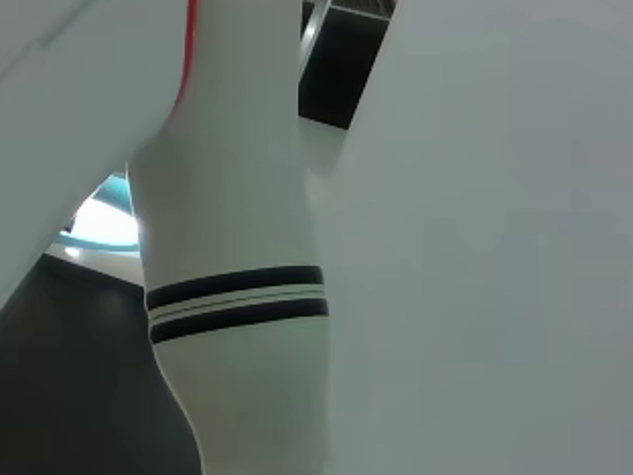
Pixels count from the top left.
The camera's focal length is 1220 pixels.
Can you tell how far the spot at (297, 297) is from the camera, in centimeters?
Its depth is about 43.7 centimeters.
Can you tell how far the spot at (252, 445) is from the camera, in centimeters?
Its depth is about 43.2 centimeters.
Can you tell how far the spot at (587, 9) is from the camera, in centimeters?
Its depth is about 80.7 centimeters.
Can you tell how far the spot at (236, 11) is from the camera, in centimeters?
Its depth is about 40.3 centimeters.
